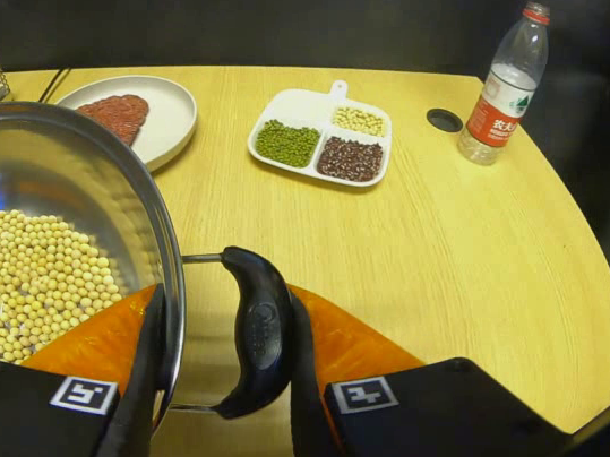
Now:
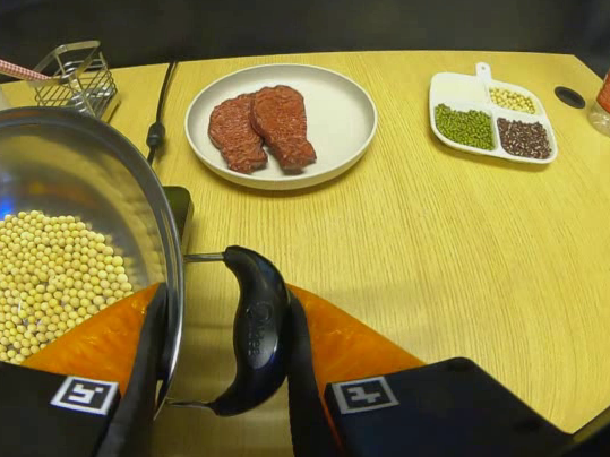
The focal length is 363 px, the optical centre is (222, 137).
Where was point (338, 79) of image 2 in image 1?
[180, 91]
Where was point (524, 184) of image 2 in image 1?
[333, 205]
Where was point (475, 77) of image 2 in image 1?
[327, 95]
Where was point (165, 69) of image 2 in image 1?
[54, 75]
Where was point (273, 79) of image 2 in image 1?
[128, 89]
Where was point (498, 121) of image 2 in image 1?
[328, 140]
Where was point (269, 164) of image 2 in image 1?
hidden
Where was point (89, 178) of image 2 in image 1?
moved
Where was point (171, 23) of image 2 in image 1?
[64, 34]
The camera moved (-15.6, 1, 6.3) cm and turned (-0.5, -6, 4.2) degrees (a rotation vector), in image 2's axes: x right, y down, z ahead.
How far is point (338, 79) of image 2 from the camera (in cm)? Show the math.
In image 1: (180, 91)
Lens distortion: too large to triangulate
Depth by eye ~ 42.6 cm
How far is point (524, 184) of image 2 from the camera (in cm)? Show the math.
In image 1: (333, 205)
Lens distortion: too large to triangulate
Depth by eye ~ 27.8 cm
